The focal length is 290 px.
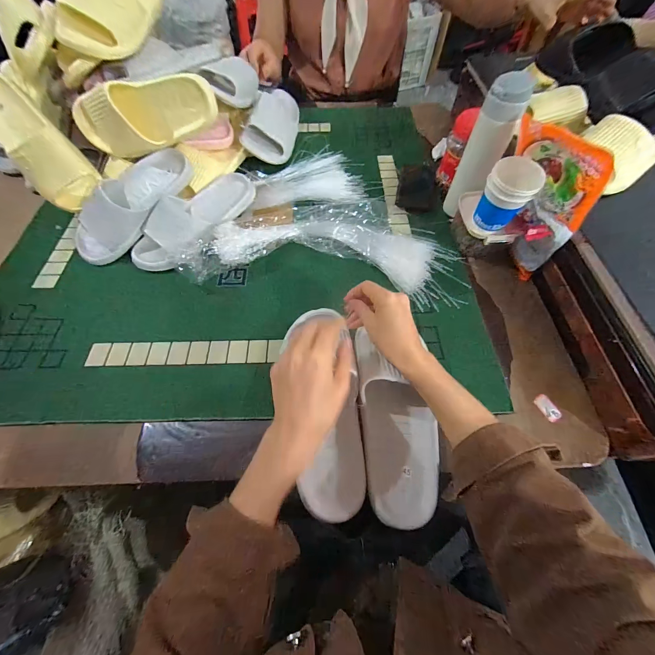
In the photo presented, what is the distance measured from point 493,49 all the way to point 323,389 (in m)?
1.337

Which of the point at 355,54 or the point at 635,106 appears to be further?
the point at 355,54

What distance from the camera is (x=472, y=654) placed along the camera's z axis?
0.231 metres

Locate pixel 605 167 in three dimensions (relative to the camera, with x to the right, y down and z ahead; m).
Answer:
(0.341, -0.196, 0.353)

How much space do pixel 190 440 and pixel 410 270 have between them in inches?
16.83

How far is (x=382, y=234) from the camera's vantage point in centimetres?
50.9

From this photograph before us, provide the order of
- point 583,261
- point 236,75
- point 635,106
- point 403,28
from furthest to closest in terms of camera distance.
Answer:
point 403,28
point 236,75
point 635,106
point 583,261

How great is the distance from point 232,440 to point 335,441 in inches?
5.53

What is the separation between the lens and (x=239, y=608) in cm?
25.6

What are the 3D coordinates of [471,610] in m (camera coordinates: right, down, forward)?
(0.138, 0.272, 0.277)

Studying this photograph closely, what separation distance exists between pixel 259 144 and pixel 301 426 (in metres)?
0.654

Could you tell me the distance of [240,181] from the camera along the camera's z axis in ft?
1.931

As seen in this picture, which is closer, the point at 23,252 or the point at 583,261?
the point at 583,261

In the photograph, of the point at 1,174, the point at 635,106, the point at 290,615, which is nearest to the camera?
the point at 290,615

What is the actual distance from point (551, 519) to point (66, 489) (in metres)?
0.690

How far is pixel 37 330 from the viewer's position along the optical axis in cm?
47.2

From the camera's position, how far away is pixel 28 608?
1.296ft

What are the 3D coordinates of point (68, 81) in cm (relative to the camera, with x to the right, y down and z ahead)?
(-47.0, -44.5, 52.2)

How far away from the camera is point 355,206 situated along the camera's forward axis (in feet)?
1.717

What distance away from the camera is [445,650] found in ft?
0.783

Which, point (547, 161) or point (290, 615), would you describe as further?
point (547, 161)

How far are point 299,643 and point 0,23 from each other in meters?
0.984

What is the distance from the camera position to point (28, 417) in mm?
407
